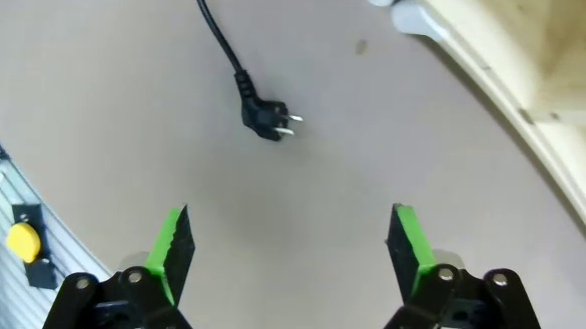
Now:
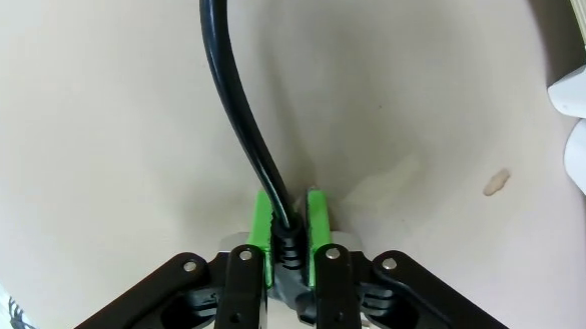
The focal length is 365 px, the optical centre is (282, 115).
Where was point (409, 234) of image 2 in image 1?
[328, 85]
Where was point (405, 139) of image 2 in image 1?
[306, 38]
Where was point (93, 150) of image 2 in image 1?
[162, 92]
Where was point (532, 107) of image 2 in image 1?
[361, 8]
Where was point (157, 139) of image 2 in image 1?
[196, 73]
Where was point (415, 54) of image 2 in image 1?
[296, 3]
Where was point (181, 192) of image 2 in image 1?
[212, 97]
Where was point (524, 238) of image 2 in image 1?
[397, 74]
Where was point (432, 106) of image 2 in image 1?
[312, 21]
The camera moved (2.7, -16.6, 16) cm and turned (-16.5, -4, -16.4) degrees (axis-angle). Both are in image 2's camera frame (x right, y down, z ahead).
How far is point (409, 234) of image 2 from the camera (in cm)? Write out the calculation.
In image 1: (328, 85)
Lens distortion: too large to triangulate
Estimated depth: about 16.4 cm
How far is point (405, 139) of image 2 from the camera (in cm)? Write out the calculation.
In image 1: (306, 38)
Lens distortion: small
With the camera's turn undone = (306, 38) rotated by (16.5, 4, 16.4) degrees = (375, -67)
Parallax in y = -67 - 139 = -206 px
Pixels from centre = -67 - 115 = -182 px
Depth = (focal length * move down - pixels from centre * move ahead) / parallax = (365 * (-16.6) - (-182) * 16) / (-206) = (-6059 - (-2912)) / (-206) = -3147 / (-206) = 15.3 cm
